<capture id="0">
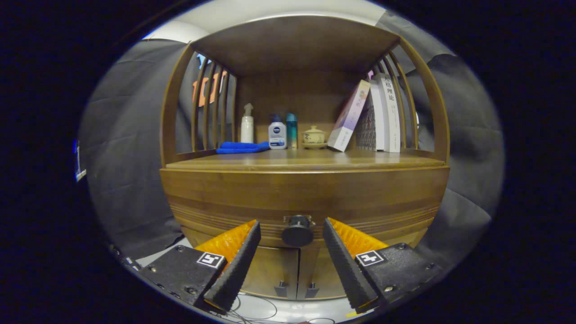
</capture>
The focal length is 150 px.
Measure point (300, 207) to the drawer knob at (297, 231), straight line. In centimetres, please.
4.3 centimetres
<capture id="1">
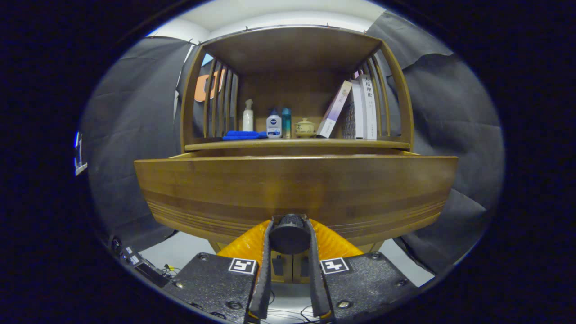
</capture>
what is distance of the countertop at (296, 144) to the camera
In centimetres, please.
25.6 centimetres
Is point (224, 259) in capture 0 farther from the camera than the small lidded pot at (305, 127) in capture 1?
No
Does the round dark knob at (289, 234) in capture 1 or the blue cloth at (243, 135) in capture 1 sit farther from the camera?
The blue cloth
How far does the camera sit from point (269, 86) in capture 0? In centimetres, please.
48.3 centimetres
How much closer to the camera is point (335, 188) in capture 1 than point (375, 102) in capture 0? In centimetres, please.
16.5 centimetres
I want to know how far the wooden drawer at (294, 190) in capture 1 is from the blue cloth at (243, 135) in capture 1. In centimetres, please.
36.6 centimetres
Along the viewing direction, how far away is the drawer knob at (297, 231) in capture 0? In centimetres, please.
13.3 centimetres
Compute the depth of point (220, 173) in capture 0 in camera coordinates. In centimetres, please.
17.6 centimetres
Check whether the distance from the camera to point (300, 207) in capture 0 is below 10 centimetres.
No
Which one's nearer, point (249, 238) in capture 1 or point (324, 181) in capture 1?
Point (249, 238) in capture 1
